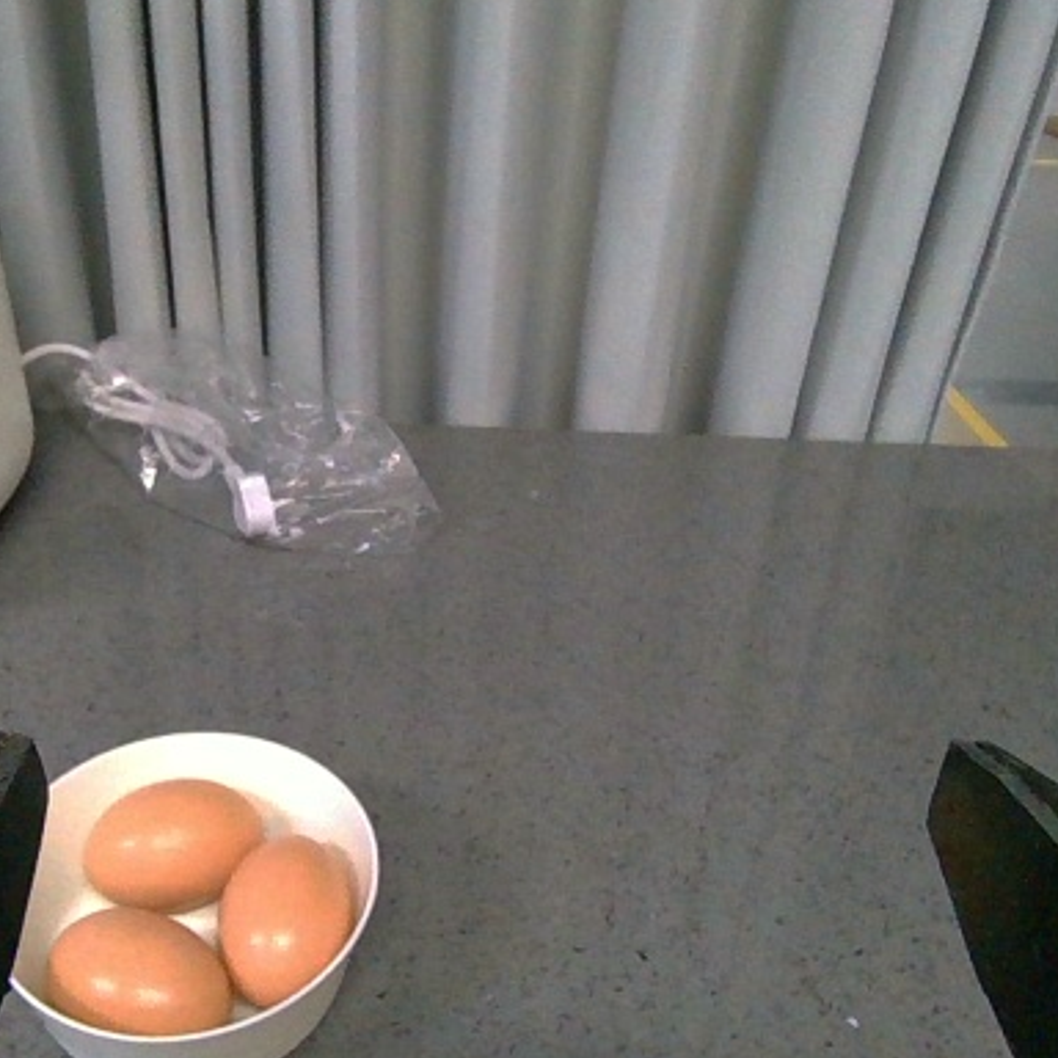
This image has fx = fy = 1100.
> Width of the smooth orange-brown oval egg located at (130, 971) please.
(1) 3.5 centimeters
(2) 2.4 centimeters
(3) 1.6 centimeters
(1)
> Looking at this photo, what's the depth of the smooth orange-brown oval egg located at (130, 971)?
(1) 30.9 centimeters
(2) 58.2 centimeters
(1)
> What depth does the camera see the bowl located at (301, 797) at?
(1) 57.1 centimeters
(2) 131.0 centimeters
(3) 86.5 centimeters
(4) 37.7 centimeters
(4)
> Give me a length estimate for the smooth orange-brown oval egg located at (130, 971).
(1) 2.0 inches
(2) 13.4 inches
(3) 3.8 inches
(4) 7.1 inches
(1)
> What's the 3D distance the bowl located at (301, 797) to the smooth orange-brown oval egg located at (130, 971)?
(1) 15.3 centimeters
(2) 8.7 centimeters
(2)
